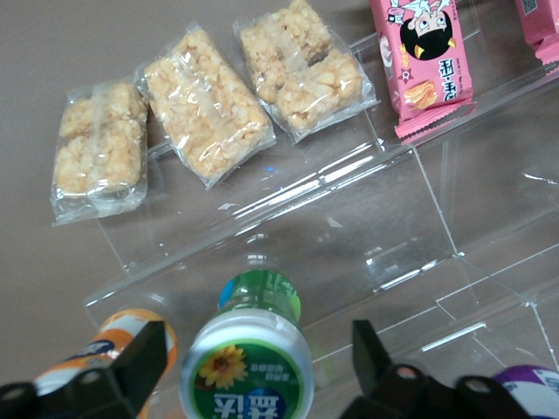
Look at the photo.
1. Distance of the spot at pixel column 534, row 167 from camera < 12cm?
no
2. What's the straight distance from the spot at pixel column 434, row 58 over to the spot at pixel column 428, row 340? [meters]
~0.240m
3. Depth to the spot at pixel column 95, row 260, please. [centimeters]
~30.1cm
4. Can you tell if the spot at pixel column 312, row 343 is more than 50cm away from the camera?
no
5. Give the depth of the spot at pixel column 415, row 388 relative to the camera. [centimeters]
~9.0cm
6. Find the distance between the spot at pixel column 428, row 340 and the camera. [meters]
~0.308m
